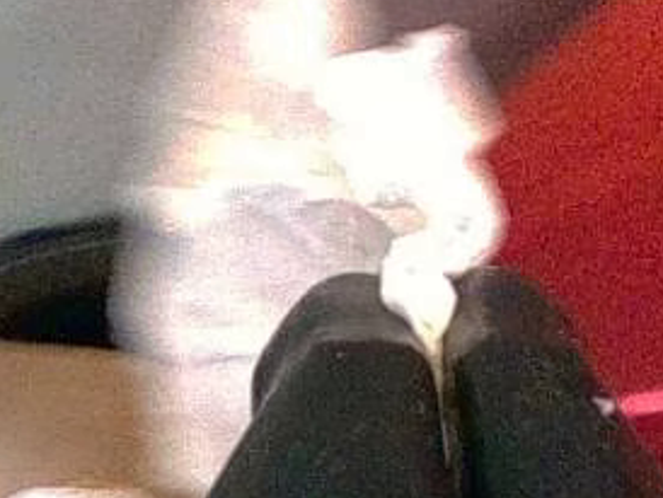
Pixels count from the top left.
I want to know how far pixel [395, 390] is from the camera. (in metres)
0.07 metres
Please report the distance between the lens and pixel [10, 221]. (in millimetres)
475 millimetres
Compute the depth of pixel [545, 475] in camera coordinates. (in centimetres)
6 centimetres
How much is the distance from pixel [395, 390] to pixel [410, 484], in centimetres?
1 centimetre
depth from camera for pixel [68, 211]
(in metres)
0.49 metres
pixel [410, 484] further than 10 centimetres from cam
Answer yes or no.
No
